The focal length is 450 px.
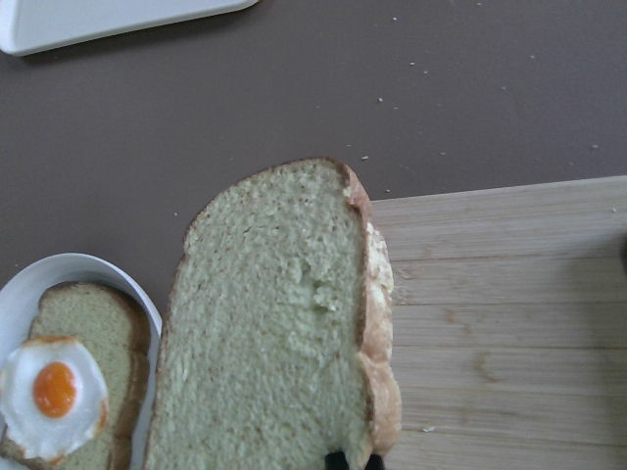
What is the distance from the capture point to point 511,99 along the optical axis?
10.76 inches

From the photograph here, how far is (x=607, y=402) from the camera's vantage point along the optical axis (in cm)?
22.6

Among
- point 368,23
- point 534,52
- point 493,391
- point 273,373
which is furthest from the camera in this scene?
point 368,23

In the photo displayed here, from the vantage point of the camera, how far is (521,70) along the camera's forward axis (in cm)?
27.4

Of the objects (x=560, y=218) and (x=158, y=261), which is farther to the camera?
(x=158, y=261)

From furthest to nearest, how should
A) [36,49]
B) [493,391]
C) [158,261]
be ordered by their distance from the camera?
[36,49], [158,261], [493,391]

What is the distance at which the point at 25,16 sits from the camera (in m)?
0.450

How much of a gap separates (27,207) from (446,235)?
1.193 ft

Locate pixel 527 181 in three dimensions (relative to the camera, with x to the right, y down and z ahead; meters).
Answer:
(0.124, -0.030, 0.263)

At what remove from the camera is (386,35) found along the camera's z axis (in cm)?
30.9

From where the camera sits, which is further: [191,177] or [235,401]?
[191,177]

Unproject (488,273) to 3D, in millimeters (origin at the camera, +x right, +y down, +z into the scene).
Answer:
(97, 23, 254)

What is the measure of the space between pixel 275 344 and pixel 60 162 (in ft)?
1.118

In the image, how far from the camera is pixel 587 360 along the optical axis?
232mm

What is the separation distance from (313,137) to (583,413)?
0.228 meters

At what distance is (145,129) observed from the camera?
37.2cm

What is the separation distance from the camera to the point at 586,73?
26.1cm

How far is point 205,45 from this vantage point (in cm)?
36.4

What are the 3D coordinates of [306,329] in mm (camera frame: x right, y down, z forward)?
(-3, 32, 149)

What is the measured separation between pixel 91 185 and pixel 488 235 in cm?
31.6

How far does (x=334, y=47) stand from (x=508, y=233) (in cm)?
17.6

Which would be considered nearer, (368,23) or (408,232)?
(408,232)

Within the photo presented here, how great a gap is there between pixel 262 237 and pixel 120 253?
230 mm
